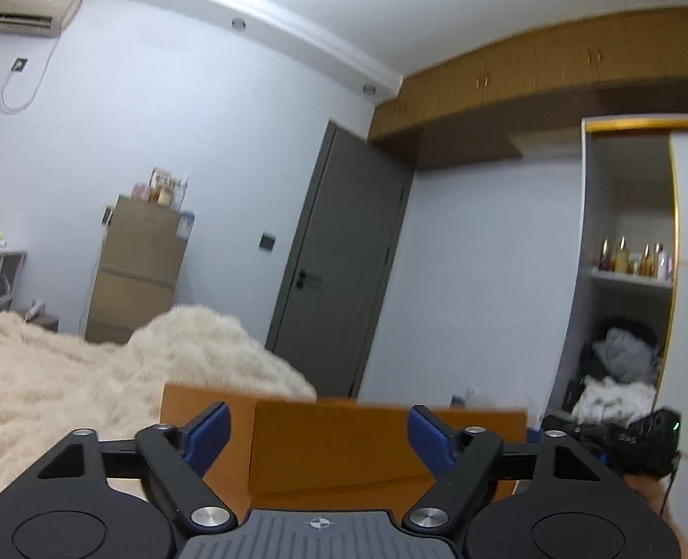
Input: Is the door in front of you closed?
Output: Yes, the grey door is closed.
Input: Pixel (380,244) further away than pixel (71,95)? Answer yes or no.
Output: Yes.
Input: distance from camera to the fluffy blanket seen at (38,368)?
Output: 55 centimeters.
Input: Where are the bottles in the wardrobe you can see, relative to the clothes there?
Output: The bottles are on a shelf above the pile of clothes.
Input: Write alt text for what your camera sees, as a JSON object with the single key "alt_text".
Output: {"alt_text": "A tilted view of a bedroom with pale walls, a closed grey door, a cream fluffy blanket and an open wardrobe, with black gripper parts in the foreground."}
